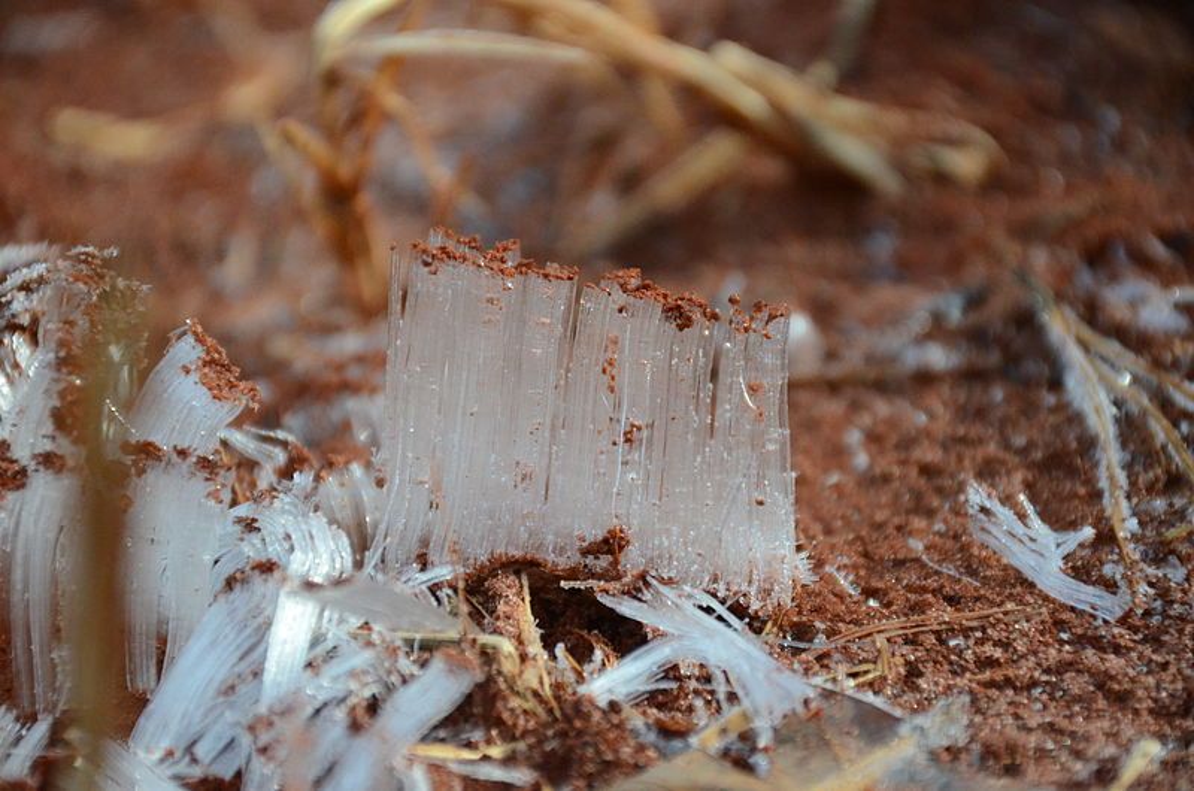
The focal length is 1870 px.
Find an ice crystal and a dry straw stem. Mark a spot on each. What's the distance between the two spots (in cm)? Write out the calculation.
Ice crystal: at (584, 421), depth ~ 18.4 cm
Dry straw stem: at (1103, 436), depth ~ 21.2 cm
Gap across the image ~ 5.9 cm
Depth gap = 21.2 - 18.4 = 2.8 cm
Total distance = sqrt(gap across the image**2 + depth gap**2) = sqrt(5.9**2 + 2.8**2) = 6.5 cm
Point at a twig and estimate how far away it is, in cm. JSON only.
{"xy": [915, 626], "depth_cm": 18.5}
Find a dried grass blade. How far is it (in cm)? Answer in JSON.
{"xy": [470, 48], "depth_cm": 24.3}
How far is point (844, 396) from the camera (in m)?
0.243
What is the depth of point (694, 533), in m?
0.185
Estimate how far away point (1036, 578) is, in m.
0.190
